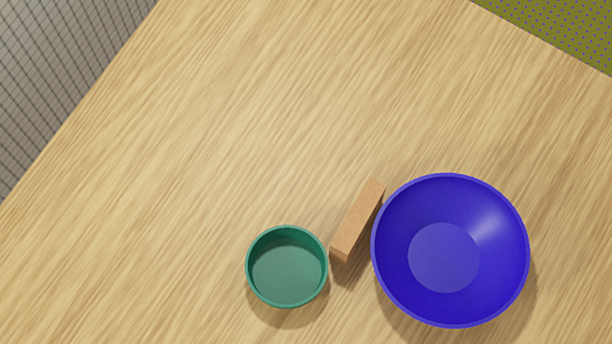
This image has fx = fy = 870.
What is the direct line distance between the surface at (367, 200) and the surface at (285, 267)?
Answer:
Approx. 12.7 centimeters.
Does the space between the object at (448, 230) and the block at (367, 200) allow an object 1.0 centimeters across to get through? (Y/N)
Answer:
N.
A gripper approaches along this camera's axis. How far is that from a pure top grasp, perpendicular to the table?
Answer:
Approx. 18 deg.
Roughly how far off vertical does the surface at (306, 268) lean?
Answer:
Approx. 90 deg.
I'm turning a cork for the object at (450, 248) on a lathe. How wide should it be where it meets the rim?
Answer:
Approx. 16.9 centimeters.
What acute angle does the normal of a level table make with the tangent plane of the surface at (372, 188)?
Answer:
Approx. 90 deg.
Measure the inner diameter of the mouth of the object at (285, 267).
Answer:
Approx. 8.8 centimeters.
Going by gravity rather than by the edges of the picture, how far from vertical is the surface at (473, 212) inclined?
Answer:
Approx. 48 deg.
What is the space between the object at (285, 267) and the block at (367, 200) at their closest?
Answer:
Approx. 0.4 centimeters.
